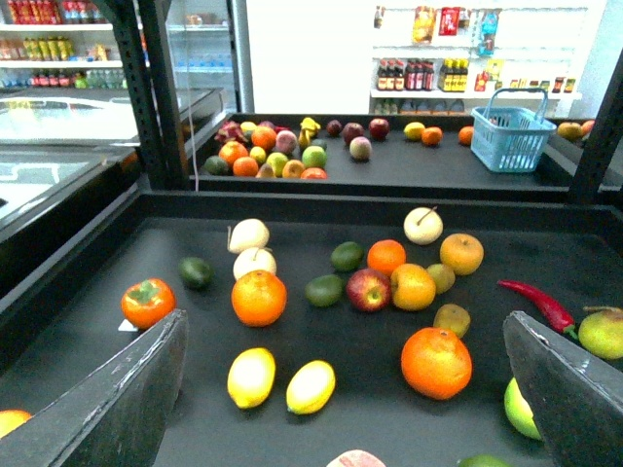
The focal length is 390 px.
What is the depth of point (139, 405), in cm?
7.7
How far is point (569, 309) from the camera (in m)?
0.71
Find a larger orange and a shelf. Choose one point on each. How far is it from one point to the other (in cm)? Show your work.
Larger orange: pixel (437, 363), depth ≈ 52.8 cm
Shelf: pixel (375, 413), depth ≈ 54.5 cm
Gap in the image plane ≈ 11.3 cm
Depth gap = 54.5 − 52.8 = 1.7 cm
Total distance = √(gap in the image plane² + depth gap²) = √(11.3² + 1.7²) = 11.4 cm
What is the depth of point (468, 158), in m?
1.36
